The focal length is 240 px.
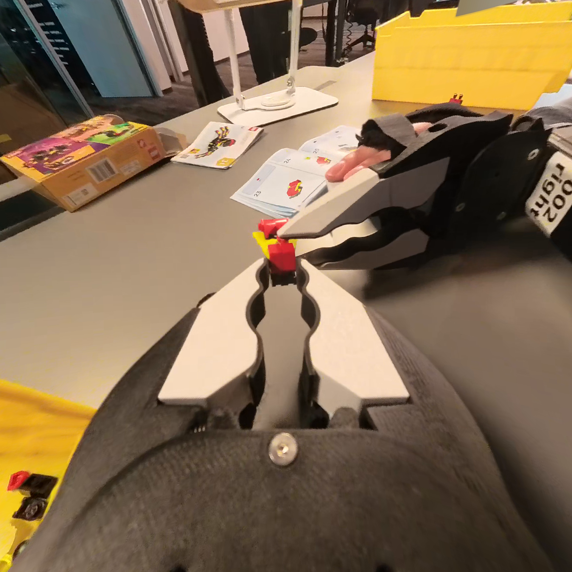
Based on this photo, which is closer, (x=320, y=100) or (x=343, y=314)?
(x=343, y=314)

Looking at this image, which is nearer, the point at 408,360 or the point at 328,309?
the point at 408,360

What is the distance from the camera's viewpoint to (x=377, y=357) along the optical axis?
7.5 centimetres

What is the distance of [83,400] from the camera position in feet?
0.541

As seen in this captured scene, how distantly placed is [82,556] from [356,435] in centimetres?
5.1

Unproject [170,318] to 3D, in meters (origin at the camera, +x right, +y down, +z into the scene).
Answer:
(-0.097, 0.027, 0.202)

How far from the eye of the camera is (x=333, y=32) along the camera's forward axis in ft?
8.310

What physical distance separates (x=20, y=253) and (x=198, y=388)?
34.9 centimetres

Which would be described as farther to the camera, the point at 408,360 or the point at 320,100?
the point at 320,100

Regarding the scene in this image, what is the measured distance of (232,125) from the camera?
426 millimetres

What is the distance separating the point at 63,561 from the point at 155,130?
44.3 cm

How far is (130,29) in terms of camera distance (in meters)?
2.845

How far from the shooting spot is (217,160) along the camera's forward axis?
1.212 feet

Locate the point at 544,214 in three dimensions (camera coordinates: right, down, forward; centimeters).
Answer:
(15.6, -4.3, 14.5)

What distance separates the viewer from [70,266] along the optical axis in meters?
0.250

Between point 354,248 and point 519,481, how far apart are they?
151 mm

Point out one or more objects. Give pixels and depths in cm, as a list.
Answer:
- grey table (124,278): 23.4 cm

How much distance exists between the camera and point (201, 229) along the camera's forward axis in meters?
0.272
